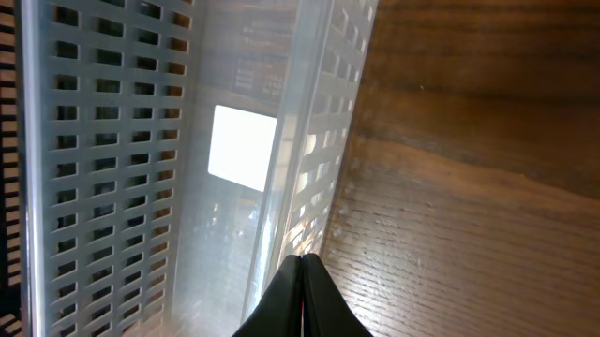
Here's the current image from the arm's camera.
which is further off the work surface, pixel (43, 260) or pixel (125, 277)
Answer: pixel (43, 260)
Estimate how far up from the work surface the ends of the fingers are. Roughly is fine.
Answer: 3 inches
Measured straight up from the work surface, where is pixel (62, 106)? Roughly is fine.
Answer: 3 inches
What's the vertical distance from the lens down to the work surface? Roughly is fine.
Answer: 6 inches
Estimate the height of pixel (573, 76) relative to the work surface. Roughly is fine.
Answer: 0 inches
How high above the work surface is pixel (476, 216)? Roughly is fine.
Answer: 0 inches
